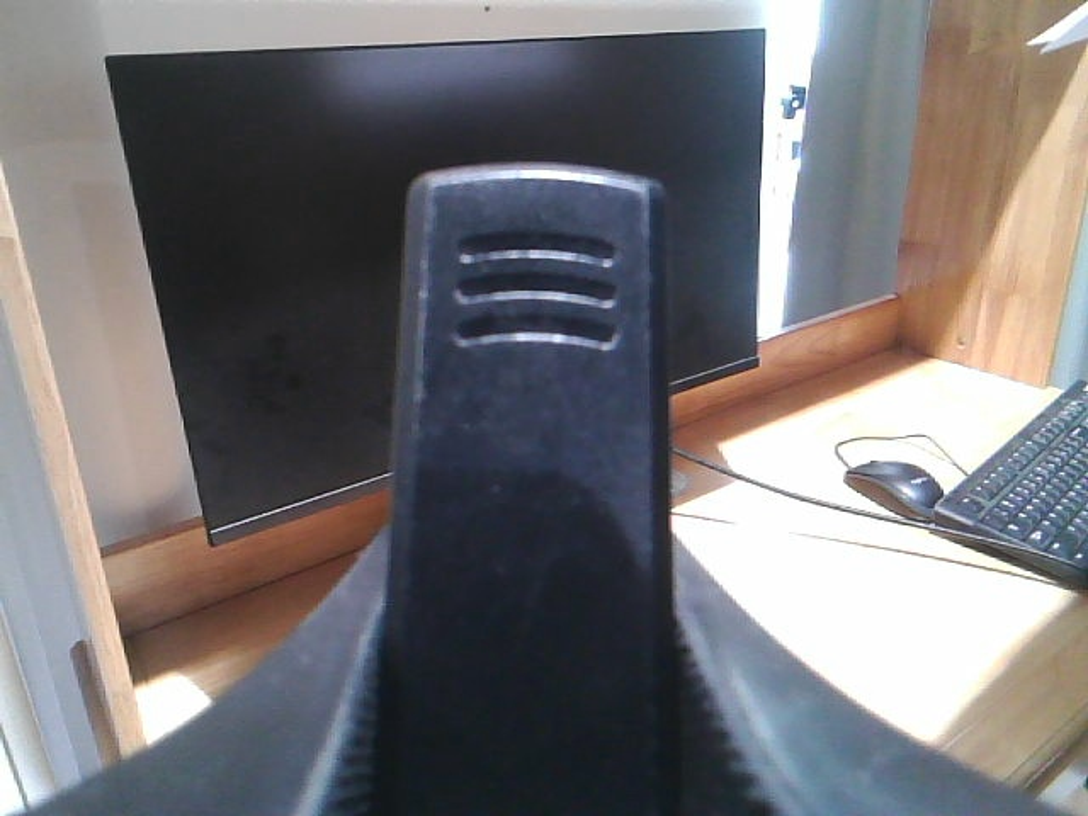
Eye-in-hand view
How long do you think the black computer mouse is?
~8.3cm
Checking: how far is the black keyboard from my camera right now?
~77.2cm
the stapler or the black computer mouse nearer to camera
The stapler
